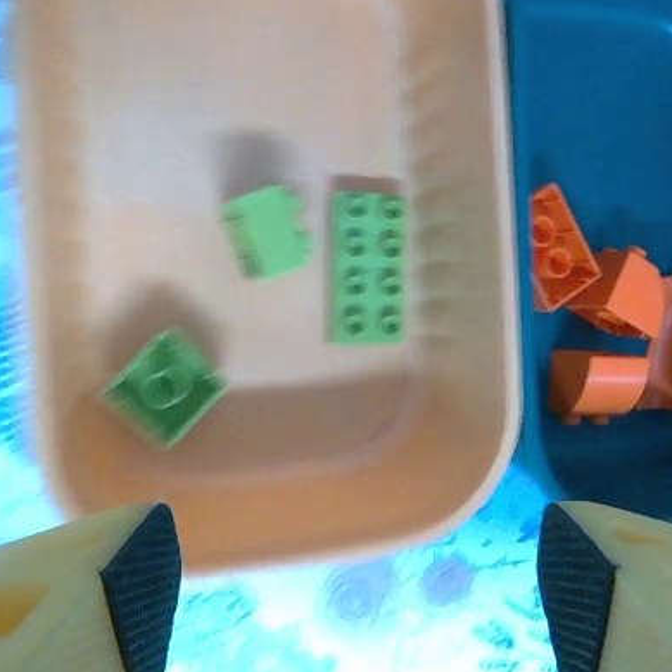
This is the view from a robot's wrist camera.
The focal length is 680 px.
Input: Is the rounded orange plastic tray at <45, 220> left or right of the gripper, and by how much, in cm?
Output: left 11.3 cm
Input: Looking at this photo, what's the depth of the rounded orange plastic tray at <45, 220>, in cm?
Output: 24.7 cm
